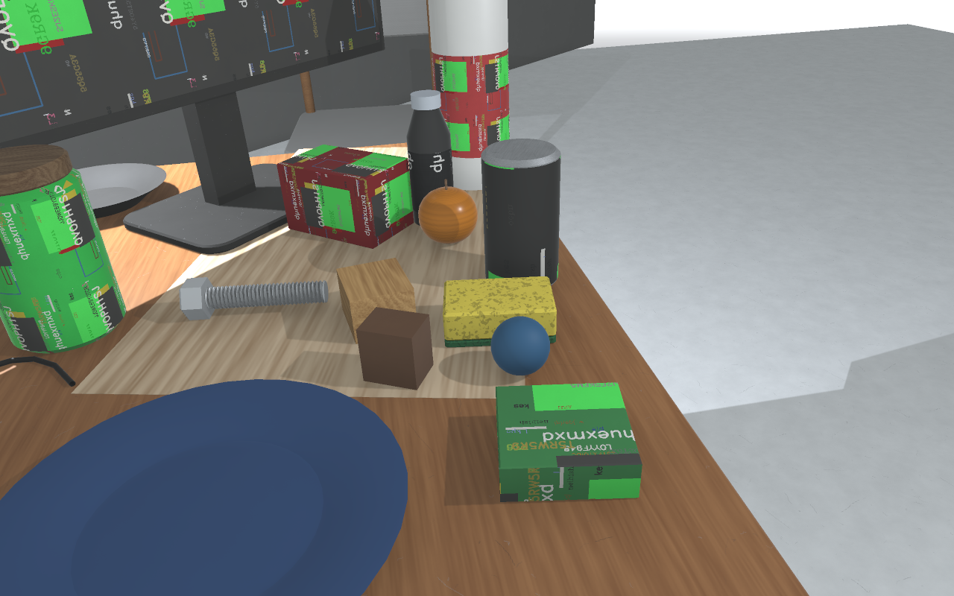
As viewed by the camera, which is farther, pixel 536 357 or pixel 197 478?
pixel 536 357

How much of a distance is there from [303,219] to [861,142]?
3.031 meters

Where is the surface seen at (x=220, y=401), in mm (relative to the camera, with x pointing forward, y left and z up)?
(470, 174, -70)

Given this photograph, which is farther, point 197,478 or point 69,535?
point 197,478

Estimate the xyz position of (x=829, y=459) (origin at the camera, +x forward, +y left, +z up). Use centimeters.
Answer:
(136.7, -69.8, -31.9)

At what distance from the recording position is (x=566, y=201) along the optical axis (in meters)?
2.581

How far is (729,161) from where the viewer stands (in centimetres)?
289.6

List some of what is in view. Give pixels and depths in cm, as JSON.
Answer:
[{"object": "sponge", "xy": [494, 305], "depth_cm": 53.1}, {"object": "can", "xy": [521, 208], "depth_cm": 56.3}]

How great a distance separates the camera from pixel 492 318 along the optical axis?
52.5 cm

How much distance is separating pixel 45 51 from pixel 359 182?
284mm

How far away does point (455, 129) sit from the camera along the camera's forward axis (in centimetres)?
79.9

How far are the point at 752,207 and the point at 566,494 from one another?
231.1 cm

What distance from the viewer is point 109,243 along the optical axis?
737mm

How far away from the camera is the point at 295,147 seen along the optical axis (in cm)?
175.9

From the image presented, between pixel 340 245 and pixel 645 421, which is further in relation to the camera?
pixel 340 245

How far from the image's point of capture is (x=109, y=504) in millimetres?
403

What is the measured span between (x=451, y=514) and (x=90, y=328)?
1.154 feet

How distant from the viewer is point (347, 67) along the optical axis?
11.717 feet
